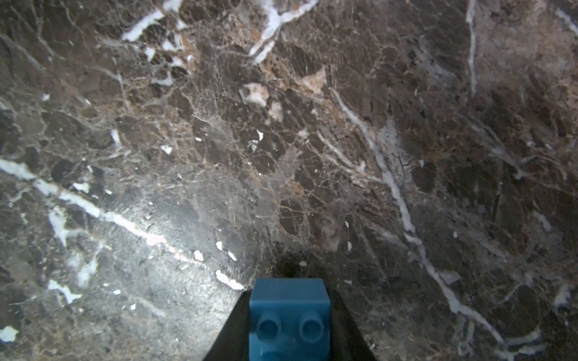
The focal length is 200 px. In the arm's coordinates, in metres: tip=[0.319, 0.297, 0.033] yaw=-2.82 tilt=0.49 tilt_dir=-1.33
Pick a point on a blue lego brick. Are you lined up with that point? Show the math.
Blue lego brick: pixel (290, 303)
Where the gripper would land: (287, 301)
Error right in the picture ≈ 0.000 m
Error up in the picture ≈ 0.007 m
Picture right, in the arm's axes = (cos(yaw), sin(yaw)) = (cos(-2.82), sin(-2.82)) = (-0.949, -0.316)
Picture up, in the arm's axes = (-sin(yaw), cos(yaw)) = (0.316, -0.949)
Move = error right × picture right + error up × picture up = 0.000 × (-0.949, -0.316) + 0.007 × (0.316, -0.949) = (0.002, -0.007) m
Goal = tip + move = (0.319, 0.297) + (0.002, -0.007) = (0.321, 0.290) m
Length of the move = √(0.002² + (-0.007)²) = 0.007 m
Lined up (within 0.02 m)? 0.007 < 0.02, so yes
